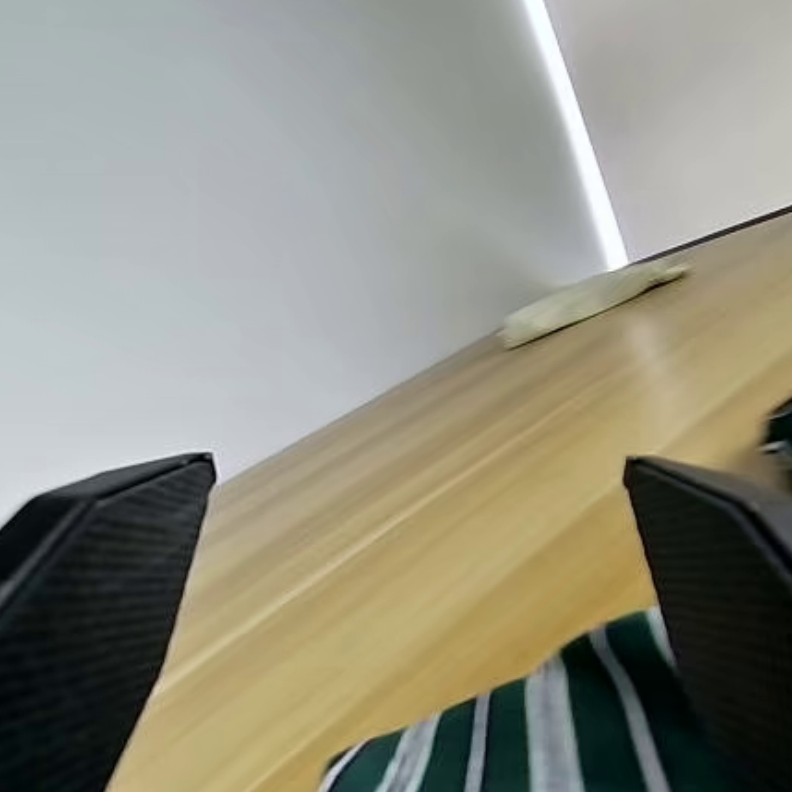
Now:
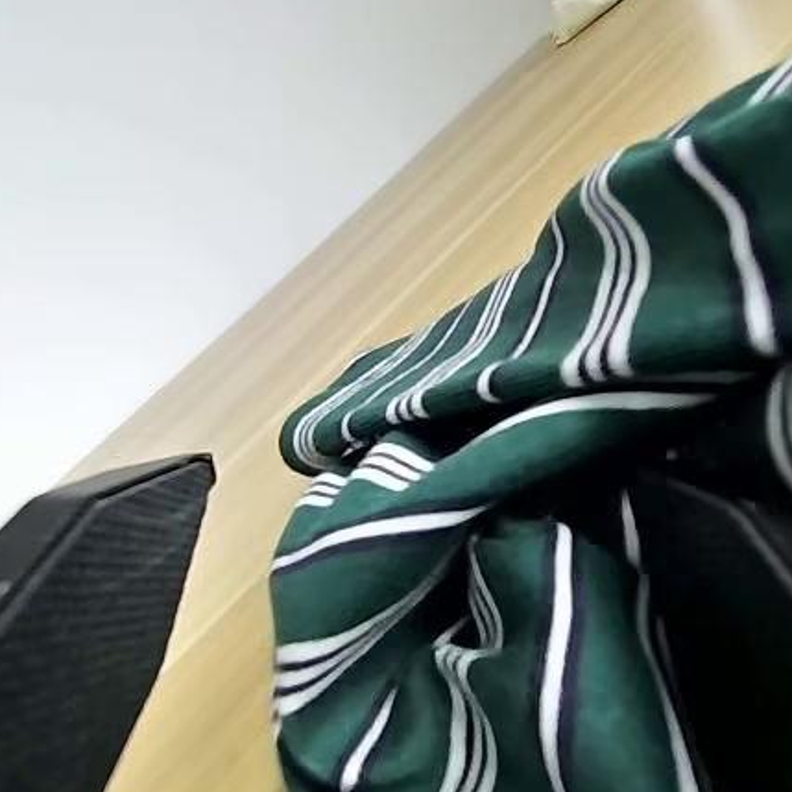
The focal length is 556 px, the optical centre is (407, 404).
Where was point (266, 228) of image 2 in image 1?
[253, 442]
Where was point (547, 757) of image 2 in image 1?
out of view
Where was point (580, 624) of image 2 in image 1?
out of view
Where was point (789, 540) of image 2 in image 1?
on the gripper
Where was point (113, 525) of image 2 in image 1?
on the gripper
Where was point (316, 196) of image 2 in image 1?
[306, 424]
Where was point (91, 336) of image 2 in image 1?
hidden
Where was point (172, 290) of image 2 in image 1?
hidden
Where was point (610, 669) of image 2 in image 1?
out of view
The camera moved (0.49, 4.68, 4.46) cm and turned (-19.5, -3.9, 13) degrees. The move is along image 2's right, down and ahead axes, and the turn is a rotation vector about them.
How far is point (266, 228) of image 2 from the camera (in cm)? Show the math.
Match in image 1: (253, 442)
Lens distortion: small
Corrected for the turn = (253, 442) rotated by (19.5, 3.9, -13) degrees = (281, 282)
Disparity in y = 282 - 228 = 54 px
Pixels from centre = 282 - 404 = -122 px
Depth = (focal length * move down - pixels from centre * move ahead) / disparity = (556 * 4.68 - (-122) * 4.46) / 54 = (2602.08 - (-544.12)) / 54 = 3146.2 / 54 = 58.3 cm
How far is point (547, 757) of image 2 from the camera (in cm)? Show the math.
Match in image 1: out of view, so can't triangulate
Depth by eye: about 6.9 cm
